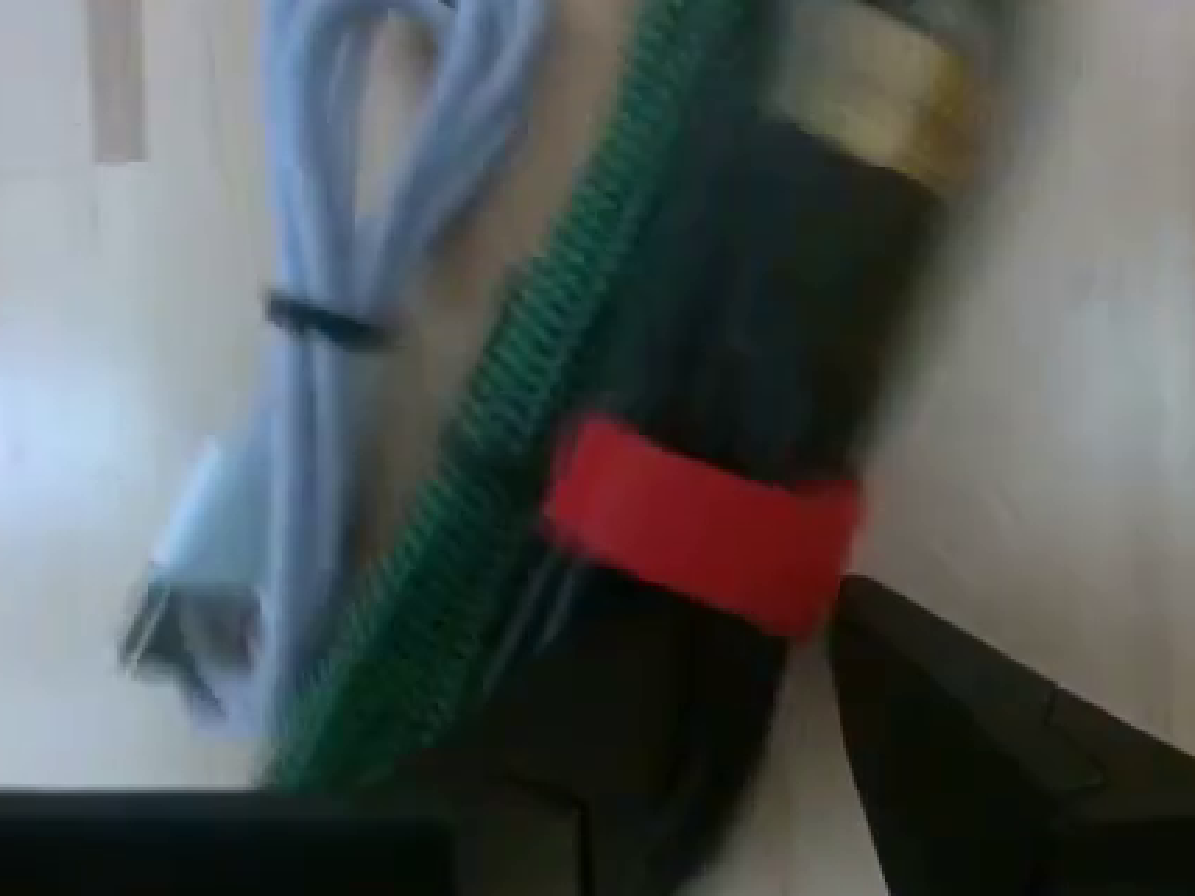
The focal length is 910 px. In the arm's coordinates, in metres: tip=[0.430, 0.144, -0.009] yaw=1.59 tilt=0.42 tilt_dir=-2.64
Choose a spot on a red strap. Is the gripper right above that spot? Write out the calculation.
Red strap: pixel (713, 534)
Where the gripper would land: (752, 611)
Error right in the picture ≈ -0.002 m
Error up in the picture ≈ 0.011 m
Picture right, in the arm's axes = (cos(yaw), sin(yaw)) = (cos(1.59), sin(1.59)) = (-0.019, 1.000)
Picture up, in the arm's axes = (-sin(yaw), cos(yaw)) = (-1.000, -0.019)
Move = error right × picture right + error up × picture up = -0.002 × (-0.019, 1.000) + 0.011 × (-1.000, -0.019) = (-0.011, -0.002) m
New position = tip + move = (0.430, 0.144) + (-0.011, -0.002) = (0.419, 0.142) m
Distance to move = √((-0.011)² + (-0.002)²) = 0.011 m
Lined up (within 0.02 m)? 0.011 < 0.02, so yes
